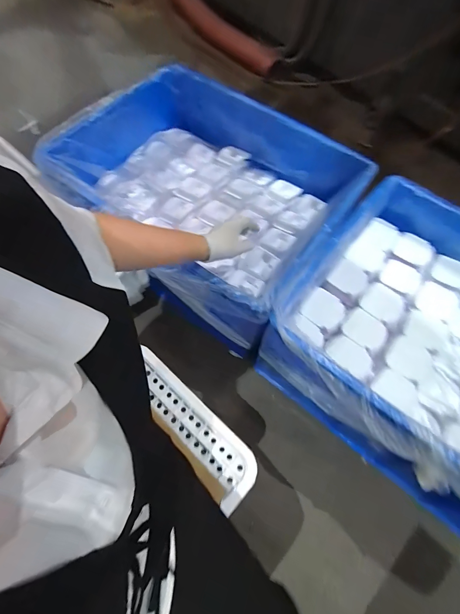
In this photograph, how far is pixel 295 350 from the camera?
580mm

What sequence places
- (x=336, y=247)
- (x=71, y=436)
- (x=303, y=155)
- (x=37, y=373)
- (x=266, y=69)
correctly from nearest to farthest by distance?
(x=37, y=373) → (x=71, y=436) → (x=336, y=247) → (x=303, y=155) → (x=266, y=69)

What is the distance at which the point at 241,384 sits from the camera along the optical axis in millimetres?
917

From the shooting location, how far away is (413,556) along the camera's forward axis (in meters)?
0.728

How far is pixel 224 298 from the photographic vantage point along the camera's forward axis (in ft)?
2.159

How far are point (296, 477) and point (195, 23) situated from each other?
2.022 metres

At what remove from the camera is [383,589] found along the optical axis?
2.616ft

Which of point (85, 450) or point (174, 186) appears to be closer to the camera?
point (85, 450)

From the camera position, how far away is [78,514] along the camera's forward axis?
8.67 inches

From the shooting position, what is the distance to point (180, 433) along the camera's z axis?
0.582m

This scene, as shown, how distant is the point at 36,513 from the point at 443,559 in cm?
92.5

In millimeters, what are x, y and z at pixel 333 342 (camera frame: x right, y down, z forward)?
(243, 83, 719)

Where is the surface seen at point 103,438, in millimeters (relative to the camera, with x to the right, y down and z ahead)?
(-106, 110, 256)

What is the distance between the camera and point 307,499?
0.773m

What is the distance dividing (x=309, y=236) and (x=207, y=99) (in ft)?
1.856

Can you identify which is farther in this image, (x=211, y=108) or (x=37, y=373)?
(x=211, y=108)

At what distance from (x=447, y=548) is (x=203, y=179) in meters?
1.157

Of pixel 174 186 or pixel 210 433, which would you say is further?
pixel 174 186

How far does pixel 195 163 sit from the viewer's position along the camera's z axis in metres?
0.965

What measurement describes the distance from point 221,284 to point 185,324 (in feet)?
1.224

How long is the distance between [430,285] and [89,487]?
0.819 metres

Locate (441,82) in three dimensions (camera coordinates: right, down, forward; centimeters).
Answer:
(99.9, -105.9, 144.0)

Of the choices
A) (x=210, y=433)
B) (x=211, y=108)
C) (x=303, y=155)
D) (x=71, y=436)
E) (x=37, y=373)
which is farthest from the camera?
(x=211, y=108)
